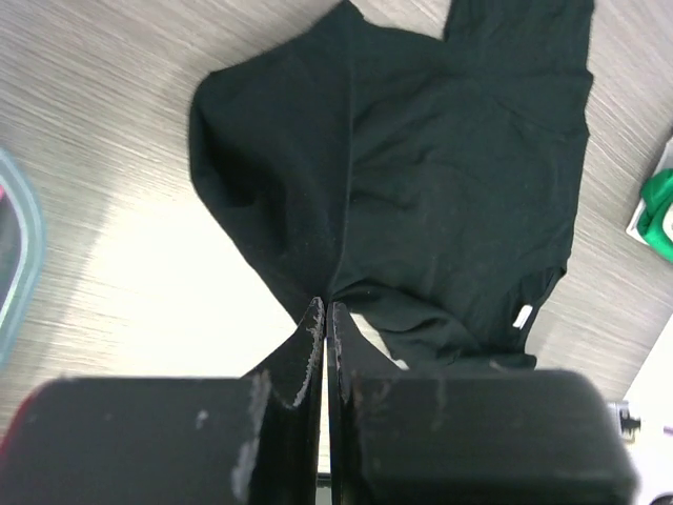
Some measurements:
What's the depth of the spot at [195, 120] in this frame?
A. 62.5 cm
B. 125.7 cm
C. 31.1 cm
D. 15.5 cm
C. 31.1 cm
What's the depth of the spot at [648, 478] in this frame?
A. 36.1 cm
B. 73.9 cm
B. 73.9 cm
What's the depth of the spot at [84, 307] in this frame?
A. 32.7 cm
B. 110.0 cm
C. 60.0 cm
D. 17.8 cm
A. 32.7 cm
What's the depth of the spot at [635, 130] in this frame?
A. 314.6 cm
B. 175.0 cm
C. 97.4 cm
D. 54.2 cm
D. 54.2 cm
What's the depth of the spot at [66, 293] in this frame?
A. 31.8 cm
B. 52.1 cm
A. 31.8 cm
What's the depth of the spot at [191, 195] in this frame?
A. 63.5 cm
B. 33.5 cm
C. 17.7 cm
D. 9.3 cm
B. 33.5 cm
